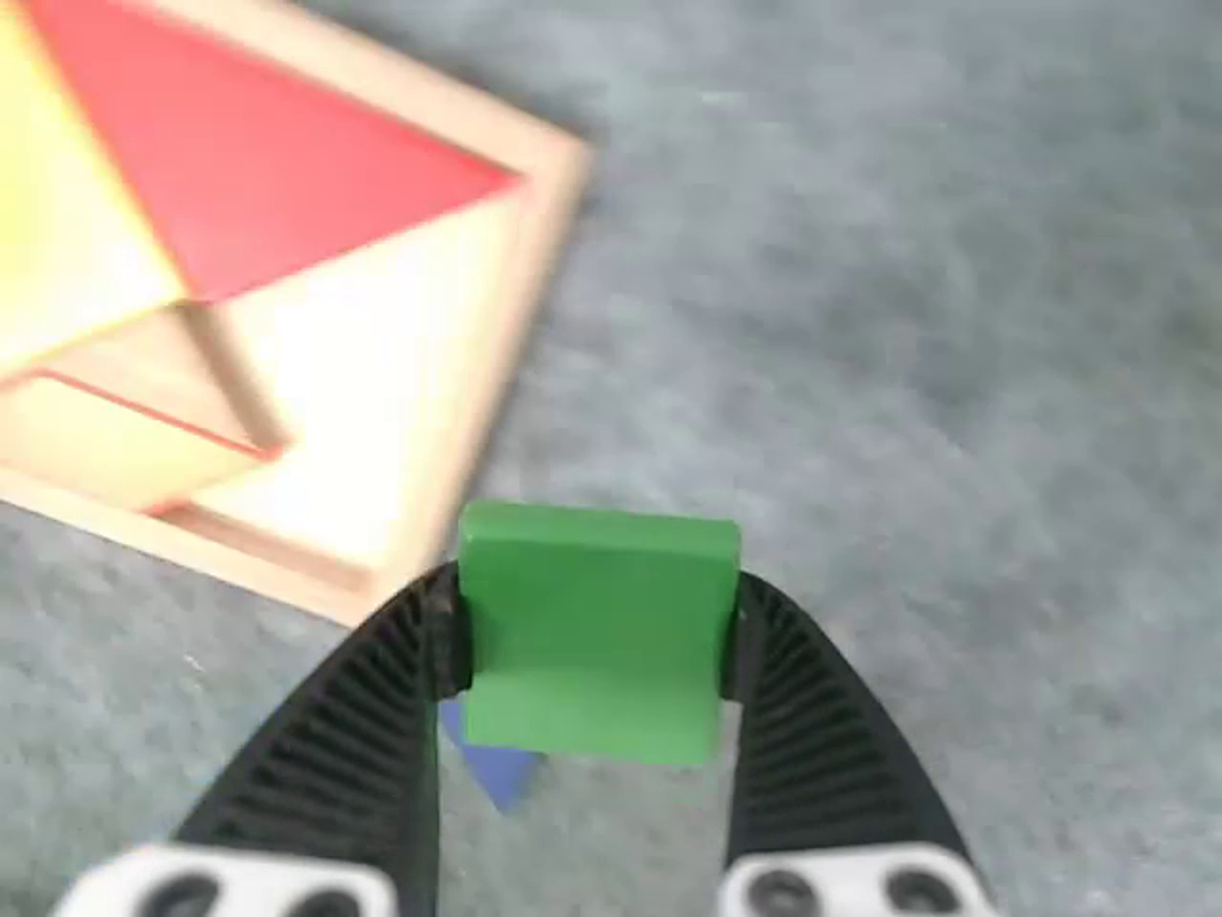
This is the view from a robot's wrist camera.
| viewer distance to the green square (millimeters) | 115 |
